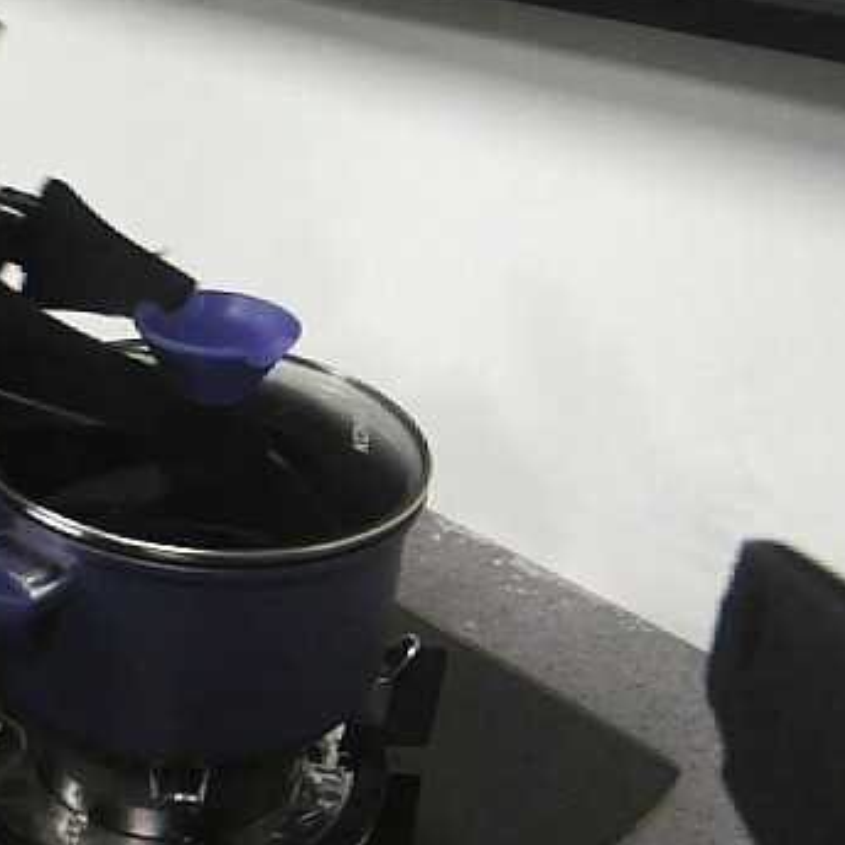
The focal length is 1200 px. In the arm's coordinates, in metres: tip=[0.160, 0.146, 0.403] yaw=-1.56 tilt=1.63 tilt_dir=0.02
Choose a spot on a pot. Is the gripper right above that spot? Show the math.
Pot: at (210, 632)
Going straight down, the gripper lands: below the image
Offset right in the image ≈ -0.010 m
Offset up in the image ≈ 0.236 m
Image right, in the arm's axes = (cos(yaw), sin(yaw)) = (cos(-1.56), sin(-1.56)) = (0.011, -1.000)
Image up, in the arm's axes = (-sin(yaw), cos(yaw)) = (1.000, 0.011)
Move = offset right × image right + offset up × image up = -0.010 × (0.011, -1.000) + 0.236 × (1.000, 0.011) = (0.236, 0.013) m
New position = tip + move = (0.160, 0.146) + (0.236, 0.013) = (0.396, 0.159) m
Length of the move = √(0.236² + 0.013²) = 0.236 m
Lined up (within 0.02 m)? 0.236 ≥ 0.02, so no
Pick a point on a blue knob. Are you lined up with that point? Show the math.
Blue knob: at (214, 340)
Going straight down, the gripper lands: below the image
Offset right in the image ≈ -0.018 m
Offset up in the image ≈ 0.302 m
Image right, in the arm's axes = (cos(yaw), sin(yaw)) = (cos(-1.56), sin(-1.56)) = (0.011, -1.000)
Image up, in the arm's axes = (-sin(yaw), cos(yaw)) = (1.000, 0.011)
Move = offset right × image right + offset up × image up = -0.018 × (0.011, -1.000) + 0.302 × (1.000, 0.011) = (0.302, 0.021) m
New position = tip + move = (0.160, 0.146) + (0.302, 0.021) = (0.462, 0.167) m
Length of the move = √(0.302² + 0.021²) = 0.303 m
Lined up (within 0.02 m)? 0.303 ≥ 0.02, so no
